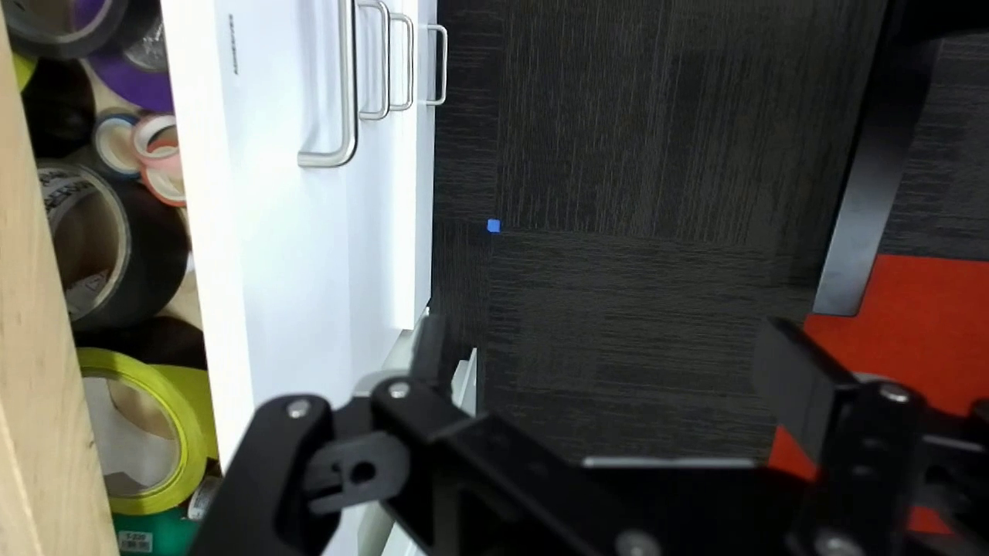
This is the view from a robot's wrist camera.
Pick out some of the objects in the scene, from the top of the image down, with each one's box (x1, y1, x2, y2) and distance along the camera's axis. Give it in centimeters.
1. purple tape roll: [75, 0, 173, 113]; 28.8 cm
2. white drawer: [162, 0, 437, 465]; 30.6 cm
3. black metal leg: [813, 0, 989, 316]; 85.7 cm
4. yellow tape roll: [12, 53, 37, 90]; 27.5 cm
5. black tape roll: [22, 59, 95, 158]; 30.2 cm
6. blue tape roll: [91, 113, 141, 180]; 31.5 cm
7. red tape roll: [141, 139, 186, 207]; 30.9 cm
8. black tape roll: [38, 161, 189, 331]; 29.0 cm
9. red mat: [770, 256, 989, 532]; 104.9 cm
10. black tape roll: [75, 316, 206, 369]; 34.3 cm
11. yellow tape roll: [77, 348, 218, 515]; 32.1 cm

